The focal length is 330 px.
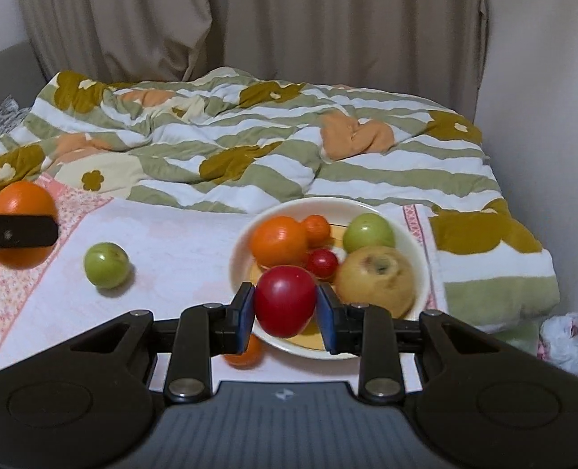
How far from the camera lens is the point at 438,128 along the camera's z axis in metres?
0.940

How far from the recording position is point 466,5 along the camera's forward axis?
37.13 inches

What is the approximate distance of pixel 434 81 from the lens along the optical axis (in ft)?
4.111

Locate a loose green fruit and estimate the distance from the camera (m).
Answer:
(106, 265), 0.314 m

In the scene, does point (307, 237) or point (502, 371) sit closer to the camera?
point (502, 371)

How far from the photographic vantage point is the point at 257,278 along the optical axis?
344mm

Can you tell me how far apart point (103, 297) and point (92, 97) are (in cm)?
96.7

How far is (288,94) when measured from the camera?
116.8cm

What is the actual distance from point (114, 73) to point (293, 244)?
57.52 inches

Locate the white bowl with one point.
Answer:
[420,270]

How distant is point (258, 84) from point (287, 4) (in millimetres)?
379

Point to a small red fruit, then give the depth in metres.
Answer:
[322, 263], 0.329 metres

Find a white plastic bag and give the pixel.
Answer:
(568,335)

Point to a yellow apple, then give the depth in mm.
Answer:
(378, 279), 265 mm

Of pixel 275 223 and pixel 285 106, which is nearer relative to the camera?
pixel 275 223

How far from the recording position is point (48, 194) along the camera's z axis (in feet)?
0.561

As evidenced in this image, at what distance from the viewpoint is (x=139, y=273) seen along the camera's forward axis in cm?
35.6

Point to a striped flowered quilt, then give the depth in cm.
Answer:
[279,146], 82.4 cm

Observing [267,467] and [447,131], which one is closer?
[267,467]

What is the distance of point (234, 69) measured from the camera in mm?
1301

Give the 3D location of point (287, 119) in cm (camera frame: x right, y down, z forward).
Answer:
(-0.4, -35.1, 98.4)

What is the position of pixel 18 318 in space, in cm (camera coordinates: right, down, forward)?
(-32.6, 10.9, 29.9)

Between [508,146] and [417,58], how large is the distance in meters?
0.579
